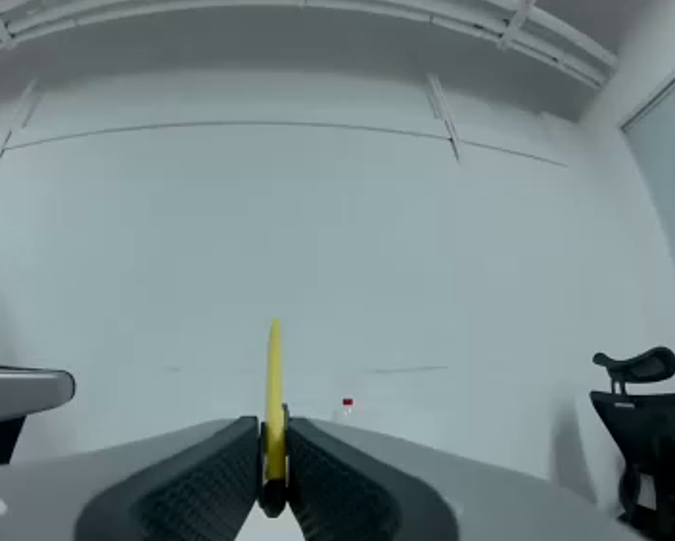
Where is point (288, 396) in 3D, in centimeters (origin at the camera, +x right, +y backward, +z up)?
(-14.8, -88.1, -40.8)

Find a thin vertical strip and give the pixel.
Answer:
[275, 384]

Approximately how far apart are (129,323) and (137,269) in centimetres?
20.0

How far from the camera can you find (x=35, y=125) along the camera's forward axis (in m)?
0.94

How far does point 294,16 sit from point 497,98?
4.616 feet

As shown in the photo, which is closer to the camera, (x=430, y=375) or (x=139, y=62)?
(x=430, y=375)

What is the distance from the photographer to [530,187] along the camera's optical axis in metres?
1.44

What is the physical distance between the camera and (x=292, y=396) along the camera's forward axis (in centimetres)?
88.4

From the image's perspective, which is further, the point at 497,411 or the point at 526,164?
the point at 526,164

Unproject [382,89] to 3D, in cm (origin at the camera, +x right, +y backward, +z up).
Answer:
(27.2, -145.3, 96.9)

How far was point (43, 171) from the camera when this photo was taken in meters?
0.88

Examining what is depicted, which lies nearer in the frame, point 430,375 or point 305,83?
point 430,375

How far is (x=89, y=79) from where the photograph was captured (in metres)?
1.10

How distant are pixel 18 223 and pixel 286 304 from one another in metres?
1.26

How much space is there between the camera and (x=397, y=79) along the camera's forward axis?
1514 mm

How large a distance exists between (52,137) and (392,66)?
1.90 meters

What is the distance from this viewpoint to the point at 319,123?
1.24 m

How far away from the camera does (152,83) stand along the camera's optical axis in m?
1.17
